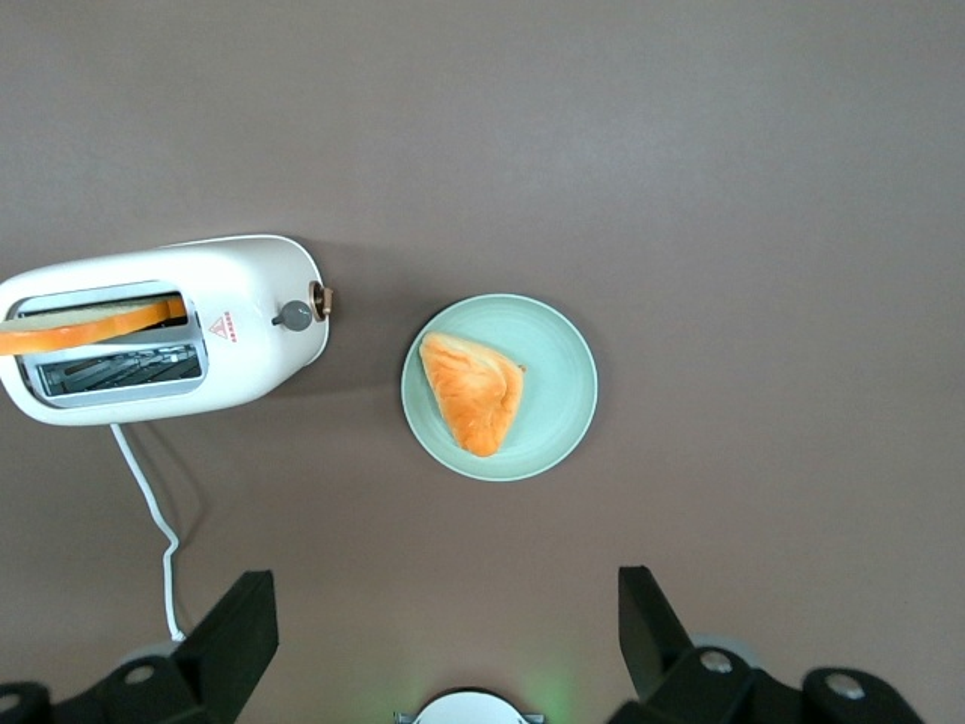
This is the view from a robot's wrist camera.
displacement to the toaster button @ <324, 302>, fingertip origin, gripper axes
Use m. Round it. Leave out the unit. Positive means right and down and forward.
[-0.15, -0.06, 0.41]

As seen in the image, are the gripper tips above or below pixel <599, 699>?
above

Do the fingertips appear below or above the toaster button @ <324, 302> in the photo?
below

